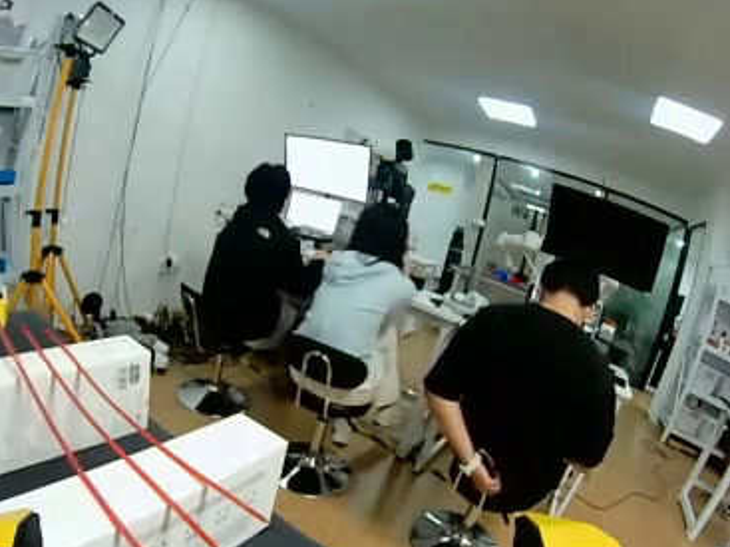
Prompt: What's the depth to point (438,436)?
Response: Approximately 7 feet.

Prompt: What depth would a depth sensor at the camera report for point (633,331)?
Response: Maybe 15 feet.

Prompt: how far away is point (209,144) from the camera in this shot
Response: About 10 feet.

Prompt: Distance from camera to point (476,34): does it exceed 20 feet?
Response: Nope

Prompt: What distance separates point (396,448) from the camera?
Response: About 7 feet from the camera.

Prompt: what is distance of point (241,50) to the camera
Response: About 10 feet.

Prompt: Depth estimate for point (245,168), please.
Response: Roughly 11 feet.

